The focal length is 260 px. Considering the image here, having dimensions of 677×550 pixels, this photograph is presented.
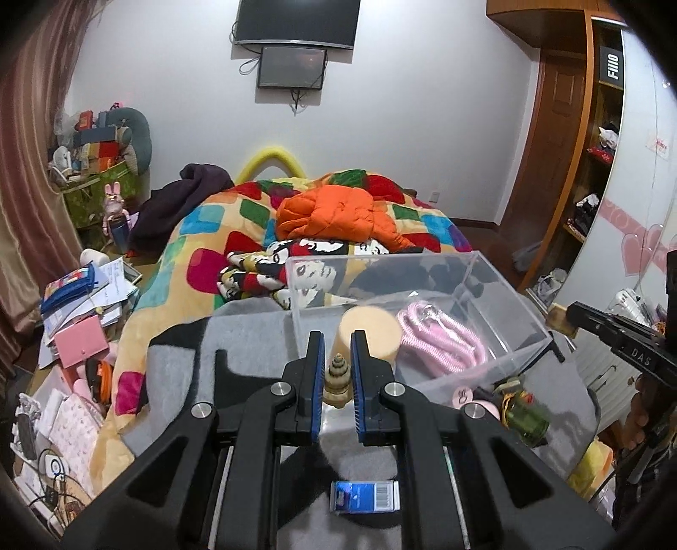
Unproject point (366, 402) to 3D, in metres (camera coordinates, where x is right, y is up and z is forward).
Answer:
(0.008, -0.040, 0.073)

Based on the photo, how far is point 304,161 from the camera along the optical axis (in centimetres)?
166.2

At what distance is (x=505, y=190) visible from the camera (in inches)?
83.81

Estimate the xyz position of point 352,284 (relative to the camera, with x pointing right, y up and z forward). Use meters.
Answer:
(0.015, -0.013, 0.299)

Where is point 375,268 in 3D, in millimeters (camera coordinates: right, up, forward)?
(40, 5, 293)

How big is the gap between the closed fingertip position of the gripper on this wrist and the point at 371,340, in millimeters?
76

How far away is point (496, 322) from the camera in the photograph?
0.29 meters

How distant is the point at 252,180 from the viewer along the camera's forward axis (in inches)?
64.59

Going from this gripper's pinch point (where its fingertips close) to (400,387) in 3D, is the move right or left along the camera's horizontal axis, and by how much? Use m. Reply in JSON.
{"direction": "right", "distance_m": 0.020}

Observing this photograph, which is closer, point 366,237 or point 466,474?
point 466,474

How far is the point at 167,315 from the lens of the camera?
1.397 feet

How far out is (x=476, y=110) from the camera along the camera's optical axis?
5.204 ft

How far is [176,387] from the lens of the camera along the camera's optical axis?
0.19 m

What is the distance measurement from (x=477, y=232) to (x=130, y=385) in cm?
265.0

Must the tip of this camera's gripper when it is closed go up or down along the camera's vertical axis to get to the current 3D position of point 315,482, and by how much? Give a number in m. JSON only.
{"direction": "down", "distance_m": 0.130}

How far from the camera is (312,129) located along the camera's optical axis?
5.018ft

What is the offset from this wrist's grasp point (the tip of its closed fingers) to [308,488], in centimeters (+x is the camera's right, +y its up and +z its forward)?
(-2.4, -13.3, 2.0)

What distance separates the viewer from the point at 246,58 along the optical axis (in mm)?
1118

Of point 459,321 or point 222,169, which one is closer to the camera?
point 459,321

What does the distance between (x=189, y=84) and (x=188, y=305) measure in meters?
1.55

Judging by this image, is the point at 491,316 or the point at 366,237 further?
the point at 366,237

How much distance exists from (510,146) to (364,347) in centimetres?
263.7

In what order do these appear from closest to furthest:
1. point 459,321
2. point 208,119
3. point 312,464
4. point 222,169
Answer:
1. point 312,464
2. point 459,321
3. point 222,169
4. point 208,119

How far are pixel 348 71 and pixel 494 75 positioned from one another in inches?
49.94

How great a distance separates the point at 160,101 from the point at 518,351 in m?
2.00

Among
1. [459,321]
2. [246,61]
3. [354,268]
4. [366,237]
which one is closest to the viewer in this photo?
[354,268]
